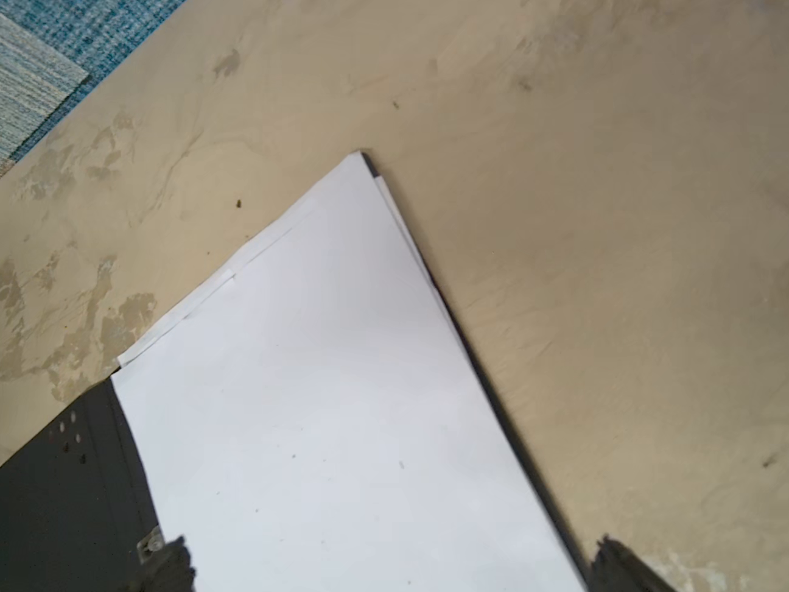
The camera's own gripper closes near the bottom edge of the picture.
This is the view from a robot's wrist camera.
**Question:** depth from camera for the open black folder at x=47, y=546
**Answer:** 11.7 inches from the camera.

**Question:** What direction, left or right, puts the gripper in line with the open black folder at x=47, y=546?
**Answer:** For the open black folder at x=47, y=546, it's left.

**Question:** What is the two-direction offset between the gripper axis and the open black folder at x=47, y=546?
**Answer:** Move the gripper 9.7 inches left and 6.8 inches down.

